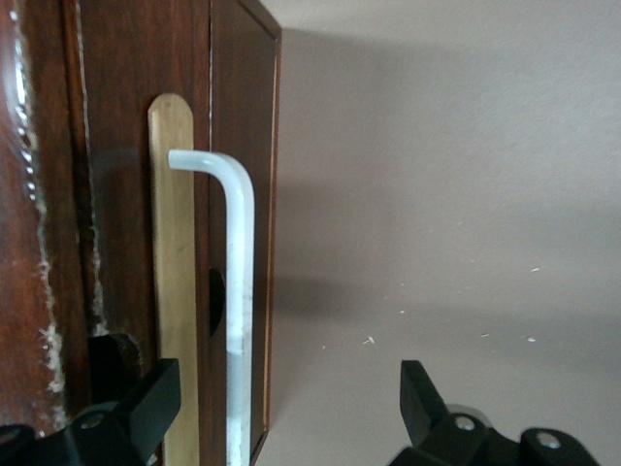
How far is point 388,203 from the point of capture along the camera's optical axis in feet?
0.92

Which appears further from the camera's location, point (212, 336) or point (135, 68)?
point (212, 336)

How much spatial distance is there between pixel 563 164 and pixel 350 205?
146mm

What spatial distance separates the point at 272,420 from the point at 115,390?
23.6 cm

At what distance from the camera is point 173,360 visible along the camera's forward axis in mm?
144

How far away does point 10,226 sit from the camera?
0.10m

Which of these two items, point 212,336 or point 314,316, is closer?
point 212,336

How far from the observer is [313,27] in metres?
0.27

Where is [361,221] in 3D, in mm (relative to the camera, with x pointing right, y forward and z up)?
(36, 287, 12)

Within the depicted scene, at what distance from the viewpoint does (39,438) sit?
0.11 m

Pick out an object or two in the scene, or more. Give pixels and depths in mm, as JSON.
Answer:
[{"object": "white bar", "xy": [238, 301], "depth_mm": 144}, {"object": "drawer", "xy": [179, 291], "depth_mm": 156}]

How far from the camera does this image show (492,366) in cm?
28.8

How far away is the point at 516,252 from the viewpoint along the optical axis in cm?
26.8

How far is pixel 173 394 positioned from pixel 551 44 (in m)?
0.29

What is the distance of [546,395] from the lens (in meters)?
0.28

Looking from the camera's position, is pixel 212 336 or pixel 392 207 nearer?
pixel 212 336

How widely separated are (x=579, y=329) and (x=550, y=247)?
0.07 metres

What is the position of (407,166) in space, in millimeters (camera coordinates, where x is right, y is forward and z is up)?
(68, 272, 51)
